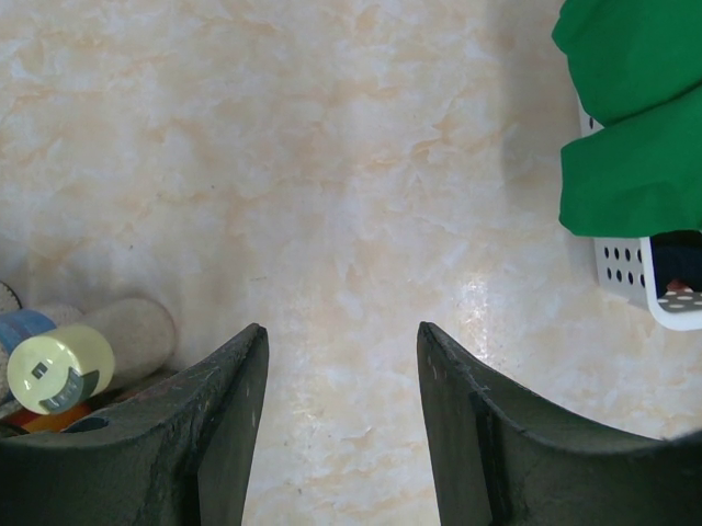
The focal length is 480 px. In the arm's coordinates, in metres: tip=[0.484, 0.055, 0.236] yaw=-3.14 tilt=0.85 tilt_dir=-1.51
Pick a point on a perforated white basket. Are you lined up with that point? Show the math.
Perforated white basket: pixel (647, 279)
Where the gripper would land if it went straight down: (365, 288)
Error right in the image ~ 0.164 m
Error up in the image ~ 0.012 m
Image right, in the arm's axes = (cos(yaw), sin(yaw)) = (cos(-3.14), sin(-3.14)) = (-1.000, -0.002)
Image up, in the arm's axes = (-sin(yaw), cos(yaw)) = (0.002, -1.000)
Move = error right * image right + error up * image up = 0.164 * (-1.000, -0.002) + 0.012 * (0.002, -1.000) = (-0.164, -0.012) m
New position = tip + move = (0.484, 0.055) + (-0.164, -0.012) = (0.320, 0.043) m
Distance to move = sqrt((-0.164)**2 + (-0.012)**2) = 0.164 m
Lined up (within 0.02 m)? 0.164 >= 0.02, so no
